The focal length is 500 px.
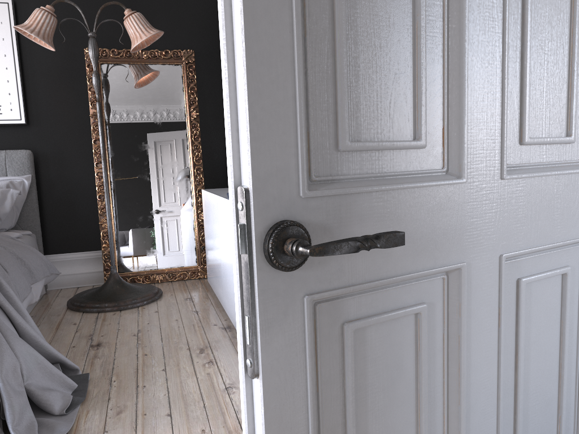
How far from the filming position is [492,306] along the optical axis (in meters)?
1.05

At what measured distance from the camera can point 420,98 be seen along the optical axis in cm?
91

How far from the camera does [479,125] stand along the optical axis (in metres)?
0.98

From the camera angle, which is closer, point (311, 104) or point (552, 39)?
point (311, 104)

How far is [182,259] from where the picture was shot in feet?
15.9

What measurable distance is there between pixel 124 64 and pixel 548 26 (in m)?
4.25

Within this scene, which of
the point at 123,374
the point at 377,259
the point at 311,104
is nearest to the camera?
the point at 311,104

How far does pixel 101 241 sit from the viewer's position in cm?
462

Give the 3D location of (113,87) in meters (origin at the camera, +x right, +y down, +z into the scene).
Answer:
(-1.62, -1.29, 4.62)

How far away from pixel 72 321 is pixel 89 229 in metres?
1.30

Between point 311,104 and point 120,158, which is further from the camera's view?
point 120,158

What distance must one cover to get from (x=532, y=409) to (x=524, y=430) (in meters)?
0.05

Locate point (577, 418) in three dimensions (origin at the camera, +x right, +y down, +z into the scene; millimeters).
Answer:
(755, 502, 1314)

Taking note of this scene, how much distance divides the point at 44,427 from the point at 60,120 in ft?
10.5

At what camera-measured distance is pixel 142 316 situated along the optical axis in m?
3.75

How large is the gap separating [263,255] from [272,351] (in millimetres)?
152

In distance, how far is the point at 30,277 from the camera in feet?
11.5

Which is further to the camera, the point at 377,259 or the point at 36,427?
the point at 36,427

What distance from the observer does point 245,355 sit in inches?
30.9

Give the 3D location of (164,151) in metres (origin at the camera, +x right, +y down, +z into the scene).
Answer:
(-1.18, -0.72, 4.76)

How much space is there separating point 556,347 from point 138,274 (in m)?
4.05

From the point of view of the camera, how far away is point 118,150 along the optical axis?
183 inches

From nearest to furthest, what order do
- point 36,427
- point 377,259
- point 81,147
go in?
point 377,259 < point 36,427 < point 81,147
